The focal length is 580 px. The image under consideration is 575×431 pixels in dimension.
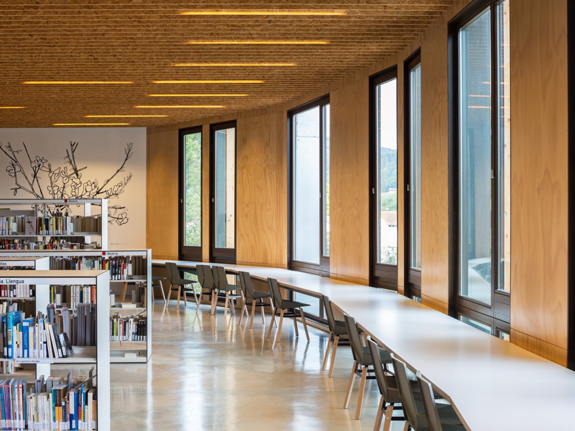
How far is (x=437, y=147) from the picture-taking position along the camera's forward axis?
550 centimetres

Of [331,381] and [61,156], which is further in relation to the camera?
[61,156]

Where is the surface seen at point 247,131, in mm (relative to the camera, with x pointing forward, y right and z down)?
(10675, -723, -1545)

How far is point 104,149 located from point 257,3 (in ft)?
26.7

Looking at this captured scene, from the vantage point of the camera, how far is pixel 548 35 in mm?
3487

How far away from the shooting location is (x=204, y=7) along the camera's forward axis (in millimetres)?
5084

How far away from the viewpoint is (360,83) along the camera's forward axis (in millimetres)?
7613

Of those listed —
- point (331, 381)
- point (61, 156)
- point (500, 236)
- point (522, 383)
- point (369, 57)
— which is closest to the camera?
point (522, 383)

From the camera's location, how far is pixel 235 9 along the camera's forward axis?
516cm

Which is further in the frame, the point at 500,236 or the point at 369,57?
the point at 369,57

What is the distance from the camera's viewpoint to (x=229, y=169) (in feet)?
36.5

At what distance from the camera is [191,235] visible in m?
11.8

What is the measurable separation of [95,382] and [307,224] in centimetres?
617

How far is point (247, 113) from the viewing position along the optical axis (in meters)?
10.6

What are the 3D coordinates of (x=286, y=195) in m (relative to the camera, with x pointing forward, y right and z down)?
(9.82, -0.02, -0.33)

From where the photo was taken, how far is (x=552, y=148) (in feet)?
11.3

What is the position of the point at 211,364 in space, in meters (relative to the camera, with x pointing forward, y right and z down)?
(6.46, -0.84, 1.65)

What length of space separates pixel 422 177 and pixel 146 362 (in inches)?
144

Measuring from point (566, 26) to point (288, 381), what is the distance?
4023mm

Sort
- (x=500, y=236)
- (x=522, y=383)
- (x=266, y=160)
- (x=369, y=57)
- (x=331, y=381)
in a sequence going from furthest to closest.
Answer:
(x=266, y=160)
(x=369, y=57)
(x=331, y=381)
(x=500, y=236)
(x=522, y=383)

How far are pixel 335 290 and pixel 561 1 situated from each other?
13.9ft

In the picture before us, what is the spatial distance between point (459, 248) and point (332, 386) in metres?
1.78

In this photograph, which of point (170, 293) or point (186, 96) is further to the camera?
point (170, 293)
